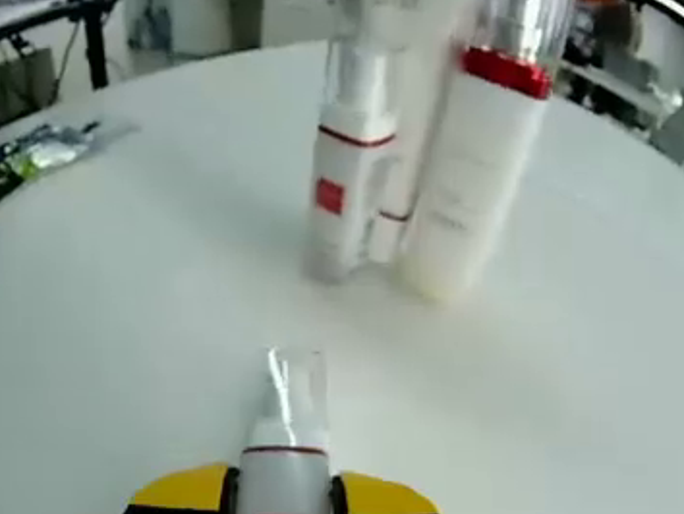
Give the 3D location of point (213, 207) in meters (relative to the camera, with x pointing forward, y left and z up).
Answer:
(0.249, 0.080, 0.032)

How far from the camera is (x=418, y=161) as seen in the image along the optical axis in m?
0.187

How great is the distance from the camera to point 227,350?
171 mm

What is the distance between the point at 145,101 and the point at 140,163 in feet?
0.517

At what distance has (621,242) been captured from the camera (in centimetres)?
31.3

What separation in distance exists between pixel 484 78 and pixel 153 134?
28.8 cm

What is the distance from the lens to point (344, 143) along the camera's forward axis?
163mm

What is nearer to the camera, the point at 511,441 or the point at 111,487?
the point at 111,487

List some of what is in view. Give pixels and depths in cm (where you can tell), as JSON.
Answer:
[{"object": "red band", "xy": [507, 72]}, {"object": "taller red-collared bottle", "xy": [476, 140], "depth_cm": 15.5}, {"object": "white tube", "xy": [414, 14], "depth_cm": 15.1}, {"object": "round white tabletop", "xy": [28, 381], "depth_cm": 13.5}]

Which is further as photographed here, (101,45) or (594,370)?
(101,45)

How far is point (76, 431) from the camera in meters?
0.125

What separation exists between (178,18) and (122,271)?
3.422m

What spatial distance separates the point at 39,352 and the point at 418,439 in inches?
6.83

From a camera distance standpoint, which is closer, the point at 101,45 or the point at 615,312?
the point at 615,312

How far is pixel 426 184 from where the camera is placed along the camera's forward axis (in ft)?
0.608

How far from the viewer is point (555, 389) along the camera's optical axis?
0.182 metres

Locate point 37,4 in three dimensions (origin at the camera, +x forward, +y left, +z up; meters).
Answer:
(0.354, 0.383, 0.352)

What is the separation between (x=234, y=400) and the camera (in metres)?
0.153
